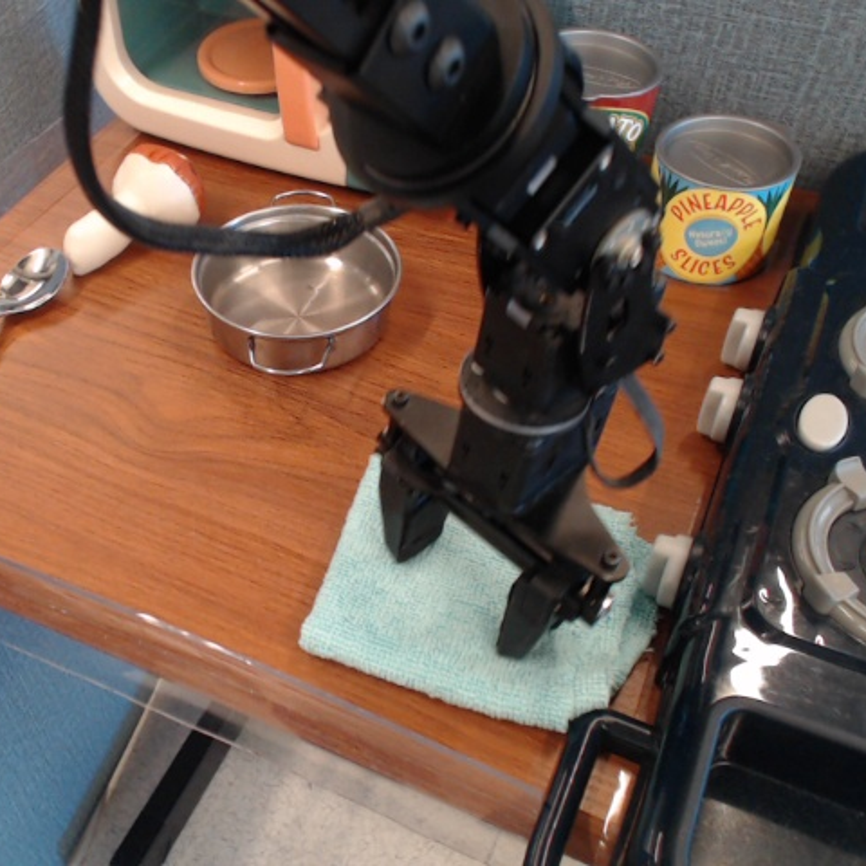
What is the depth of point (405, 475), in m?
0.384
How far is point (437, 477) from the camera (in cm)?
38.5
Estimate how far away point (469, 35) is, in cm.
19.1
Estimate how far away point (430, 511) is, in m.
0.408
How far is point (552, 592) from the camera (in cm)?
35.0
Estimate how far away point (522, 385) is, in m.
0.314
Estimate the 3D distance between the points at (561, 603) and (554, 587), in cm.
0.9
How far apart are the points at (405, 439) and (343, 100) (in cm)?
18.9
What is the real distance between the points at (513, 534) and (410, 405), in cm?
5.7
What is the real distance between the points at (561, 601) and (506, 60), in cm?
20.2
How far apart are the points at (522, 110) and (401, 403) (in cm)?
18.8
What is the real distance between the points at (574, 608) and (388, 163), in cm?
19.5
